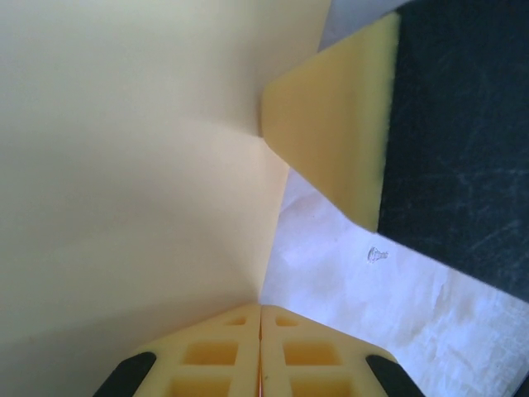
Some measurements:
Which way should you move, and how far in each direction, so you point directly at the sheet near <132, 165>? Answer: left: 2.7cm, then up: 4.9cm
How far is the sheet near <132, 165> from where the picture was taken? Answer: 6.7cm
